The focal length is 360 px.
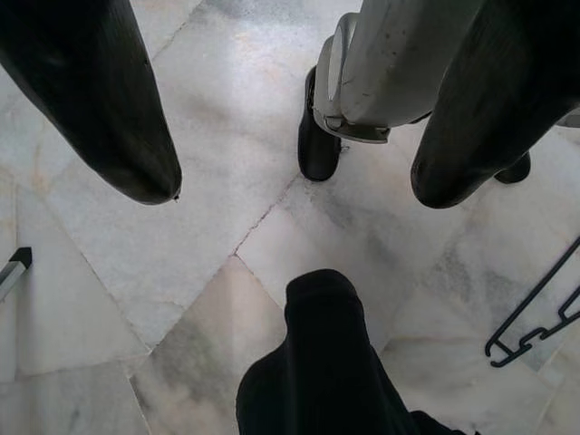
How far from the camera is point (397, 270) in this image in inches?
23.87

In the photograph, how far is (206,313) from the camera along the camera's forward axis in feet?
1.98

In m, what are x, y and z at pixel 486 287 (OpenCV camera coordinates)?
(0.335, 0.109, 0.607)

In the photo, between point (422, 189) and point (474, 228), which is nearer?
point (422, 189)

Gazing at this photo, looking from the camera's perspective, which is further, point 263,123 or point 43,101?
point 263,123

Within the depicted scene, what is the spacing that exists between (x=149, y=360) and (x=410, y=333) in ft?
1.46

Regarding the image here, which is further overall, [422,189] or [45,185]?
[45,185]

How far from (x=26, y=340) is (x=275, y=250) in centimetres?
44.8

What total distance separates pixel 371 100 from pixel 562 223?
0.57 m

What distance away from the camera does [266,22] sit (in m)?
0.60

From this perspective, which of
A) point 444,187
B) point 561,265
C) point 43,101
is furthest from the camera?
point 561,265

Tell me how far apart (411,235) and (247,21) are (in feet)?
1.48

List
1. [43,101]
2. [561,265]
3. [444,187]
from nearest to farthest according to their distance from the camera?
[43,101] → [444,187] → [561,265]

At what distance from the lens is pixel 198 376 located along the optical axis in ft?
1.98

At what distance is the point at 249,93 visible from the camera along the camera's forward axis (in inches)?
23.69

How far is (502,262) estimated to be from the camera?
0.61 m

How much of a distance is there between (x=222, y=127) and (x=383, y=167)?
0.28m

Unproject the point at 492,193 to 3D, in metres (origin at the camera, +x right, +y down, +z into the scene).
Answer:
(0.347, -0.051, 0.608)

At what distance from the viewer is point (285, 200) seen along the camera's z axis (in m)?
0.60

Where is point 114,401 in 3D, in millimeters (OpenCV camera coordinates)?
(-294, 302, 604)

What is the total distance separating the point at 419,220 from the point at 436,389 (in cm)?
28.6

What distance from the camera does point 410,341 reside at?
0.60m

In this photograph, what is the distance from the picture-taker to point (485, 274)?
1.992 ft
